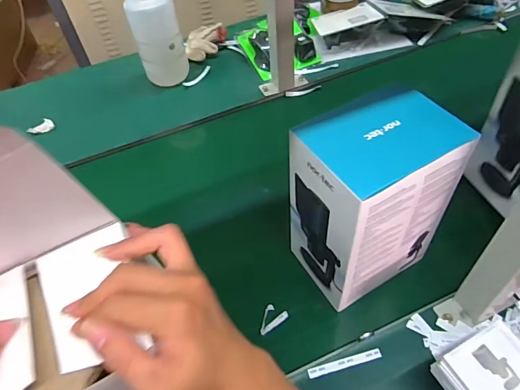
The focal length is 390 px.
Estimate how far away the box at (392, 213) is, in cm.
46.9
